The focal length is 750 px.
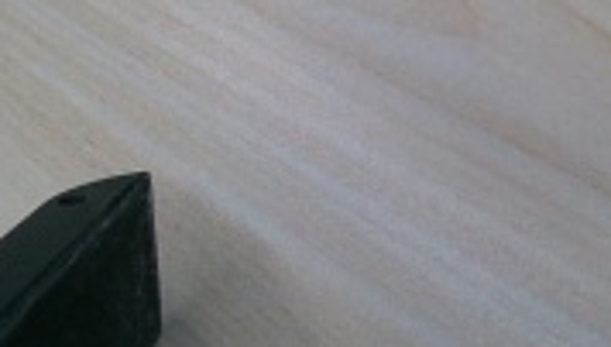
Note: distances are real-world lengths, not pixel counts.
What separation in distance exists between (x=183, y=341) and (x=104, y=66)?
0.162ft

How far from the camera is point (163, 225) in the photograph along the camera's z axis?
0.374 ft

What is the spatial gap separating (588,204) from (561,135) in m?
0.012

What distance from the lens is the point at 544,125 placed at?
0.115 meters

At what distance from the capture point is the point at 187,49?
0.128 metres

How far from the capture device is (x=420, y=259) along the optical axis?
107mm

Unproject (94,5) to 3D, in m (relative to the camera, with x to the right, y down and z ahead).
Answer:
(-0.036, -0.029, 0.134)

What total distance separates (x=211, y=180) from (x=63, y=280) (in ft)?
0.158

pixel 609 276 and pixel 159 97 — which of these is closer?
pixel 609 276

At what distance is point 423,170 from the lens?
0.113m

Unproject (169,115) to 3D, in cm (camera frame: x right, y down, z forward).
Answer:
(-2.1, -0.9, 12.2)

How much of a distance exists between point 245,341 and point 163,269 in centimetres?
1.6

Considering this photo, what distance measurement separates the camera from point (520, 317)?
10.1 cm

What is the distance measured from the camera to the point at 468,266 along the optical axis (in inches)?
4.16

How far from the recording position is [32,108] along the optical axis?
126 mm

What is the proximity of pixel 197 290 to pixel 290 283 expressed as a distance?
1.3 centimetres

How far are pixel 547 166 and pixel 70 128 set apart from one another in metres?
0.075

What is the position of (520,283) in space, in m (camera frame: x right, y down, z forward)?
(0.031, 0.016, 0.103)

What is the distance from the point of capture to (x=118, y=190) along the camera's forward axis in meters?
0.084

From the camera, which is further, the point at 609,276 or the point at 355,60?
the point at 355,60
